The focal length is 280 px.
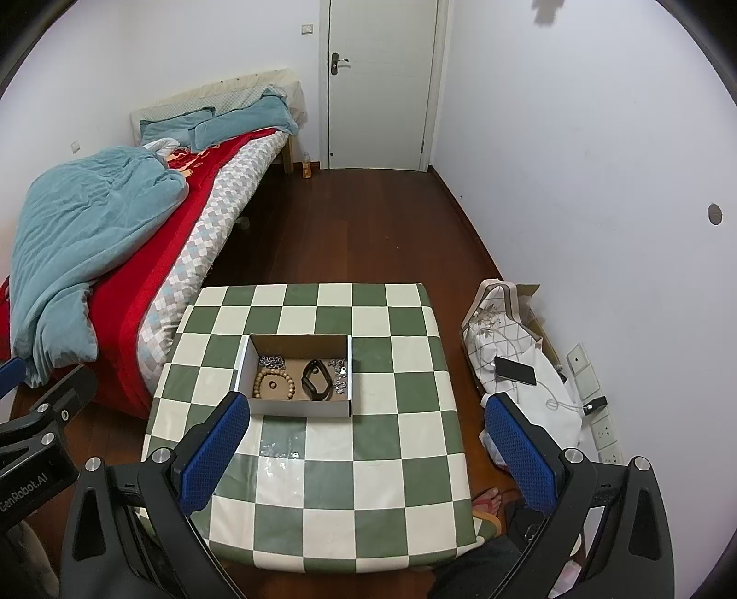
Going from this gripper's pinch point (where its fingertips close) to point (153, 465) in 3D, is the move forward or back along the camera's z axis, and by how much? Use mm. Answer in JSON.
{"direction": "back", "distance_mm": 74}

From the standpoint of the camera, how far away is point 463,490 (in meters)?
0.362

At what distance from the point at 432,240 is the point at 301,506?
1.477 metres

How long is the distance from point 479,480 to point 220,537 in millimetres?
760

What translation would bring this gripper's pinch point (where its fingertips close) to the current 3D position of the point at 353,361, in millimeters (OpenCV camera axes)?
(-25, 52, 383)

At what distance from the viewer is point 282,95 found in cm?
153.7

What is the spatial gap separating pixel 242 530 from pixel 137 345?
44.1 centimetres

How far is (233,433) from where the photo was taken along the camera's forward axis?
88 mm

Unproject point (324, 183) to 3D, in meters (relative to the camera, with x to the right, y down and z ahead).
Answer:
(-0.325, -0.993, 2.003)

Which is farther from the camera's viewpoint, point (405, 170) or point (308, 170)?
point (405, 170)

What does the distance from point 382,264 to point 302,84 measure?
1587 mm

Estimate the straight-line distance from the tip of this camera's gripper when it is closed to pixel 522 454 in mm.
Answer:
75

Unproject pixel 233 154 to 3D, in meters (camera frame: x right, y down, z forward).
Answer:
(-0.696, -0.830, 1.199)

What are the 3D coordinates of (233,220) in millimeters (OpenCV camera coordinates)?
(-481, -332, 910)

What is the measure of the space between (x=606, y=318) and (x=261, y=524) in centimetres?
94.4

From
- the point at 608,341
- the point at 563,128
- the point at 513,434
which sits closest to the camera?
the point at 513,434

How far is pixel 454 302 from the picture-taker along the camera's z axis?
1244 millimetres

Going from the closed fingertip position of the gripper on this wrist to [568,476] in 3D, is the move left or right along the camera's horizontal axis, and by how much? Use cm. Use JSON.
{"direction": "right", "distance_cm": 5.5}

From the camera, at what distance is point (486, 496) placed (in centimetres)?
67.3

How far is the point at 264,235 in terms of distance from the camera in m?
1.511

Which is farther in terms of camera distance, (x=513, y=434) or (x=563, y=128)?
(x=563, y=128)

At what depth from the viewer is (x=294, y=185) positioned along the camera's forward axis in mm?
1977

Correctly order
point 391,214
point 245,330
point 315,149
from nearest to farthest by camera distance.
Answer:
point 245,330
point 391,214
point 315,149

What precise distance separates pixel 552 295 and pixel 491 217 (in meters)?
0.610

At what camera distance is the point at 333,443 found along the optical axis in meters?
0.411

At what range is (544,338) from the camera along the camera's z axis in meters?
0.869

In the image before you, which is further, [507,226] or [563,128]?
[507,226]
